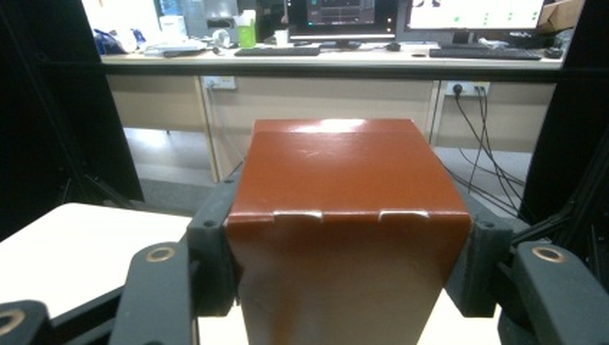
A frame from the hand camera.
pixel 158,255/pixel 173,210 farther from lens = Pixel 173,210.
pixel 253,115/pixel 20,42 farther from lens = Pixel 253,115.
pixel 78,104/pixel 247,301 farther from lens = Pixel 78,104.
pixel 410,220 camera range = 68 mm.
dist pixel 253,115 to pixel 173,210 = 675 mm.
